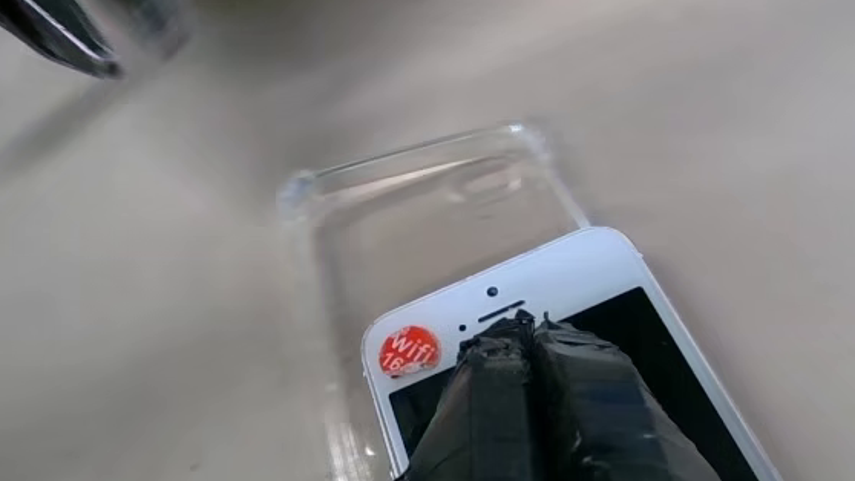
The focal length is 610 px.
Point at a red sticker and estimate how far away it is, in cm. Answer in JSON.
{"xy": [412, 350], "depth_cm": 12.1}
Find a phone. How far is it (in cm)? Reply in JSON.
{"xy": [589, 281], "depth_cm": 12.2}
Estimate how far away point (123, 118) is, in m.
0.16
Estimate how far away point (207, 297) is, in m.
0.14
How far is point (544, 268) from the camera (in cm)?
12.4
